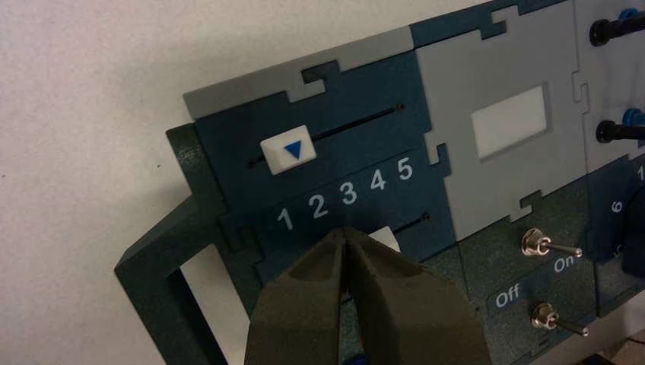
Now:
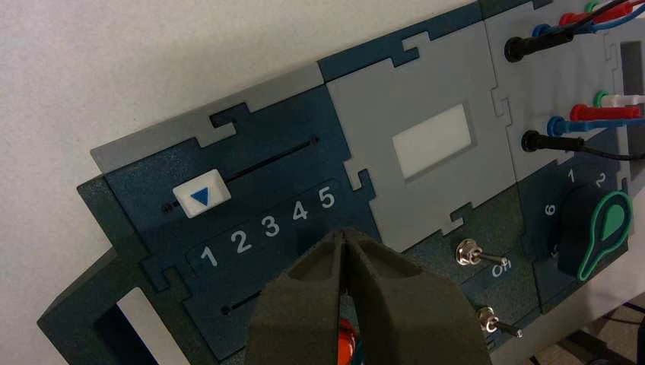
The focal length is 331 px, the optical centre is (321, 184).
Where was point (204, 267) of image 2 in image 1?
[280, 229]
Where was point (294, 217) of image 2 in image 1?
[372, 186]
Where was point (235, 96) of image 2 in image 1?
[328, 52]
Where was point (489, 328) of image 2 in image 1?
[549, 325]
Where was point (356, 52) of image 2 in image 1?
[447, 19]
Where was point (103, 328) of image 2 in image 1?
[173, 285]
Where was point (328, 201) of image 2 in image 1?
[406, 172]
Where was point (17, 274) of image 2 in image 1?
[71, 233]
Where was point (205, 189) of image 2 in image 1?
[299, 142]
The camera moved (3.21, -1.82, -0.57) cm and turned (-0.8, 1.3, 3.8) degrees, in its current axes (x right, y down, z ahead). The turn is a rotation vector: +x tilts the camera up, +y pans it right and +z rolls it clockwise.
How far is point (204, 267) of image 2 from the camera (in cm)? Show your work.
Same point in image 1: (280, 229)
Lens distortion: small
Without the rotation = (280, 229) rotated by (0.8, -1.3, -3.8) degrees = (275, 227)
Parallax in x = 275 − 204 = 71 px
Pixels from centre = 275 − 321 = -46 px
Depth = (focal length × move right − pixels from centre × move ahead) / parallax = (331 × 3.21 − (-46) × (-0.57)) / 71 = (1062.51 − 26.22) / 71 = 1036.29 / 71 = 14.6 cm
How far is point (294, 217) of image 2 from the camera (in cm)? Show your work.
Same point in image 1: (372, 186)
Lens distortion: small
Without the rotation = (372, 186) rotated by (0.8, -1.3, -3.8) degrees = (364, 178)
Parallax in x = 364 − 294 = 70 px
Pixels from centre = 364 − 321 = 43 px
Depth = (focal length × move right − pixels from centre × move ahead) / parallax = (331 × 3.21 − 43 × (-0.57)) / 70 = (1062.51 − (-24.51)) / 70 = 1087.02 / 70 = 15.5 cm
